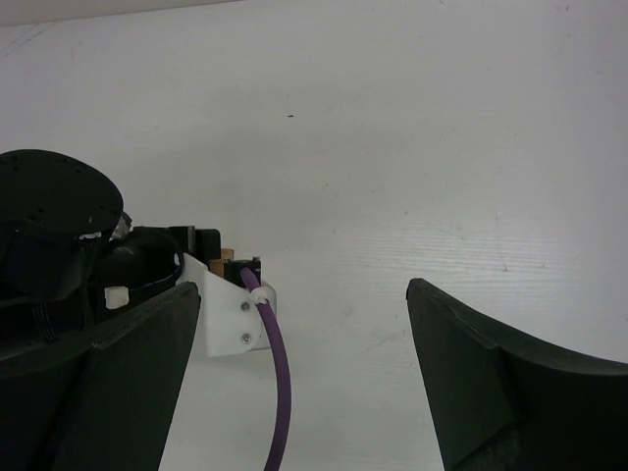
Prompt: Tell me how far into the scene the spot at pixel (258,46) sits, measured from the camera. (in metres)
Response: ~0.539 m.

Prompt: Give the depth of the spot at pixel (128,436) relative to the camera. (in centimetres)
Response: ~9.3 cm.

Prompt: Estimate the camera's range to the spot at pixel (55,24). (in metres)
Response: ~0.623 m.

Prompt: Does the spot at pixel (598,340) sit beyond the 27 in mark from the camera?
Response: No.

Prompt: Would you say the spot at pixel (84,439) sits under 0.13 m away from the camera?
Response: Yes.

